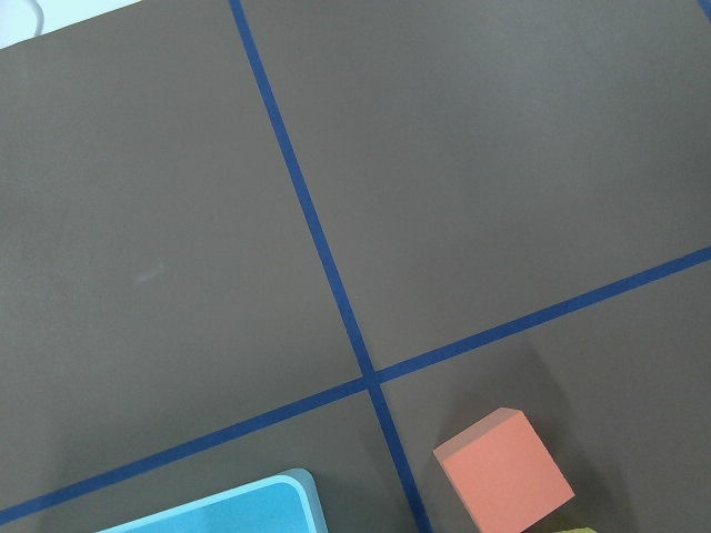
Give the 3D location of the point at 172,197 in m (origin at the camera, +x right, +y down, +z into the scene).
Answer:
(-0.159, -0.062, 0.449)

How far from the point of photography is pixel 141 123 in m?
0.46

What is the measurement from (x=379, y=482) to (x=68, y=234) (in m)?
0.33

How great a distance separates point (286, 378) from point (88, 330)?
17.0 centimetres

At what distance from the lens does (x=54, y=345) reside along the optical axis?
16.69 inches

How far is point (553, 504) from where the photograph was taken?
1.098ft

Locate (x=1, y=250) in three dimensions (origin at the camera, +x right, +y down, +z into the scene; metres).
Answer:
(-0.305, -0.016, 0.443)

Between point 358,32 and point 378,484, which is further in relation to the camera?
point 358,32

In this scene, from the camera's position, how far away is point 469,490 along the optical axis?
0.34 m

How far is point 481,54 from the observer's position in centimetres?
46.9

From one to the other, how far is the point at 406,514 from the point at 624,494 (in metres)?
0.17

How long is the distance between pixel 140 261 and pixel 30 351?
4.49 inches

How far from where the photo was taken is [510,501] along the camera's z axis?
13.20 inches

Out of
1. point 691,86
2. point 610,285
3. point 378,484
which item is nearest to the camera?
point 378,484

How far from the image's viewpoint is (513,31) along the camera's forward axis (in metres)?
0.47

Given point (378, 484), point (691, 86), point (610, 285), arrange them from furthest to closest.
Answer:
1. point (691, 86)
2. point (610, 285)
3. point (378, 484)

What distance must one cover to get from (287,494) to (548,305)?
0.25 metres

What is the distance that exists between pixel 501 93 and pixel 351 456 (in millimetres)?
336

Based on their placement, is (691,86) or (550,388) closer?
(550,388)

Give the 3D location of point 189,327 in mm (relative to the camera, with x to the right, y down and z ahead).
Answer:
(-137, 48, 424)

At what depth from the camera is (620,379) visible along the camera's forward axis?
0.41 m

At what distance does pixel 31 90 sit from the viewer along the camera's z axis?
0.47 meters

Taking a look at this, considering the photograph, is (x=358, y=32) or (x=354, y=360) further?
(x=358, y=32)
